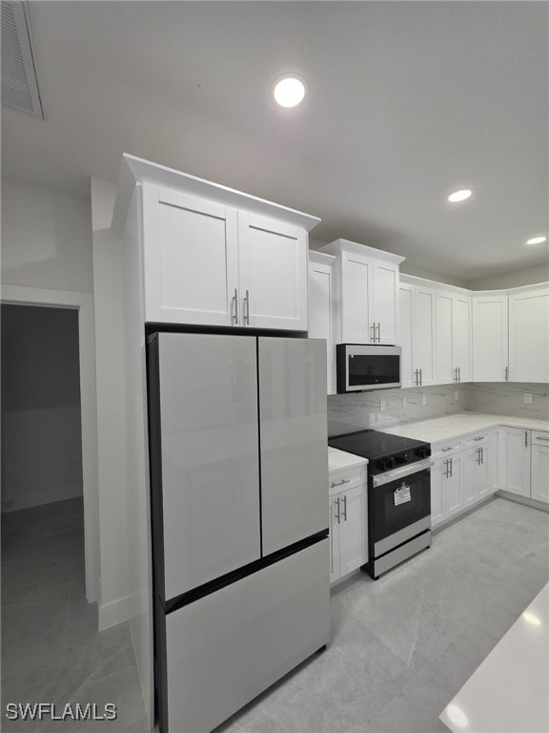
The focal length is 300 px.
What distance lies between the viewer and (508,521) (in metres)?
3.18

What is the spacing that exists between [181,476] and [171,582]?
17.2 inches

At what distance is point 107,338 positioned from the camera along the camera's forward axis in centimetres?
200

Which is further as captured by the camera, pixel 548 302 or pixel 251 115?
pixel 548 302

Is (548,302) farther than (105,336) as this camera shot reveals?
Yes

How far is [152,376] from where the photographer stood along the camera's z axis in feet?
4.31

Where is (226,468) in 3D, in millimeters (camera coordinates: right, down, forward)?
(-223, 471, 1382)

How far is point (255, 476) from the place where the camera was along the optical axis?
1.47 meters

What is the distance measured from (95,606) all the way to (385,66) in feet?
11.5

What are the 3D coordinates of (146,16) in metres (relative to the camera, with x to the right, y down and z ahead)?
(-0.45, -1.22, 1.04)

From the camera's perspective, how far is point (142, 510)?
1433 millimetres

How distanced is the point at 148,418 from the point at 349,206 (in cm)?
215

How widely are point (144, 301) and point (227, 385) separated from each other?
1.70 ft

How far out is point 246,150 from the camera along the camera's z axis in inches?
67.6

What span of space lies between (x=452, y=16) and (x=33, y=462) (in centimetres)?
510

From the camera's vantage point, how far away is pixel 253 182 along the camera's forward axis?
205 cm

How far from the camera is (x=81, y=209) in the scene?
6.98 ft

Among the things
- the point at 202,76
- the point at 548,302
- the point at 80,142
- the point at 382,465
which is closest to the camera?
the point at 202,76

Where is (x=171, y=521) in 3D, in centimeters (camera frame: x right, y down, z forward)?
(-43, 65, 125)

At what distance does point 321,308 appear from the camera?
8.02ft

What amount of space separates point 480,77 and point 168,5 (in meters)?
1.28

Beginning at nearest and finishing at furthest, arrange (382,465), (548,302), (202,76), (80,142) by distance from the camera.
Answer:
(202,76) → (80,142) → (382,465) → (548,302)

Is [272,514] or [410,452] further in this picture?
[410,452]
